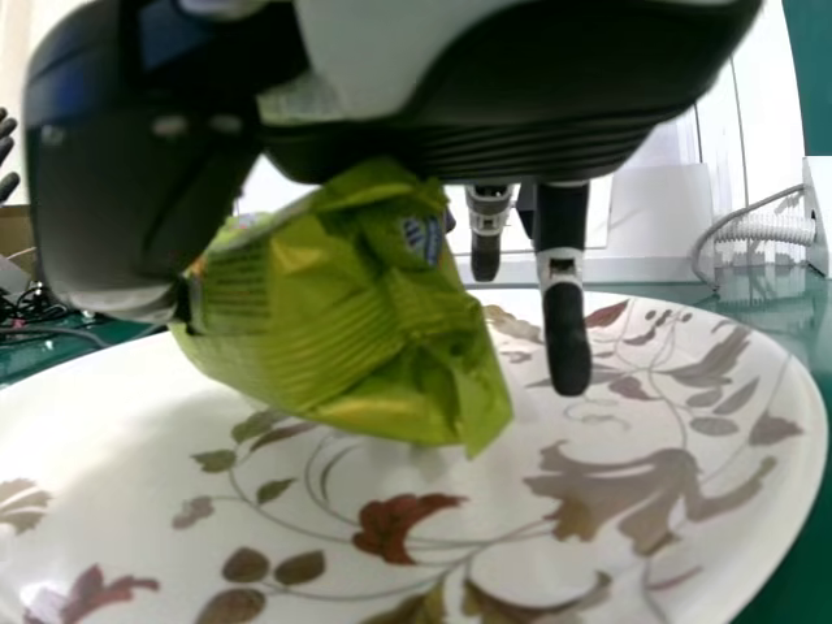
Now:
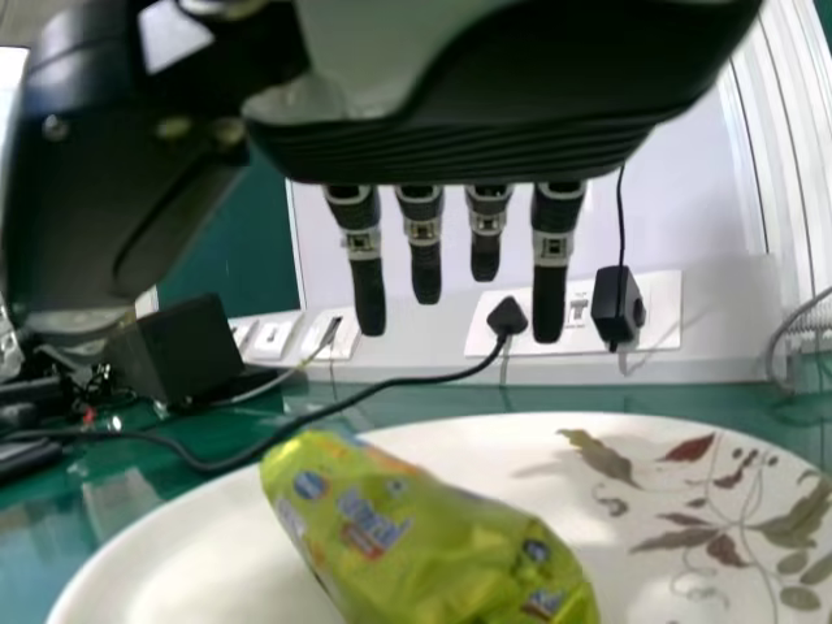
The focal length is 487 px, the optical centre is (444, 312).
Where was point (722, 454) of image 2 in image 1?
[634, 317]
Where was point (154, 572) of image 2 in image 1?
[38, 417]
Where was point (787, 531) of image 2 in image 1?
[700, 374]
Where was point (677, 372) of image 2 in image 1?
[603, 270]
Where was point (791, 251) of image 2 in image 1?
[725, 163]
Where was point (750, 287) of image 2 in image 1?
[681, 192]
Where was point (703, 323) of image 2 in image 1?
[632, 223]
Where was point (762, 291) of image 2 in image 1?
[693, 197]
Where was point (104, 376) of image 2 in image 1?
[36, 293]
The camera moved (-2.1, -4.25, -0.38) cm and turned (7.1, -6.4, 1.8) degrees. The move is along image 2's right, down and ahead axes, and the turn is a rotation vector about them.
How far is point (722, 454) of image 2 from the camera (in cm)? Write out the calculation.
Same point in image 1: (634, 317)
Lens distortion: too large to triangulate
Depth ≈ 20.6 cm
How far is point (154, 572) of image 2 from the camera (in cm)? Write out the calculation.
Same point in image 1: (38, 417)
Lens distortion: too large to triangulate
Depth ≈ 16.5 cm
